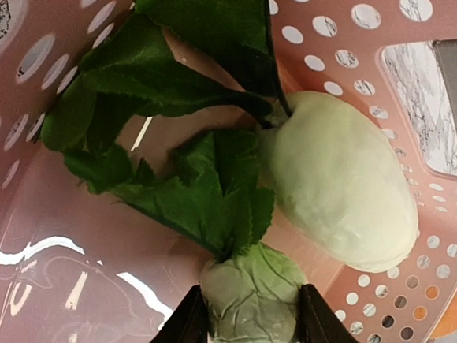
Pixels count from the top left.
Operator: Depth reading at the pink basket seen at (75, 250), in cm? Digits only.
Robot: 8.1
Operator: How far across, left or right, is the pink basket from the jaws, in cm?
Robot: left by 6.7
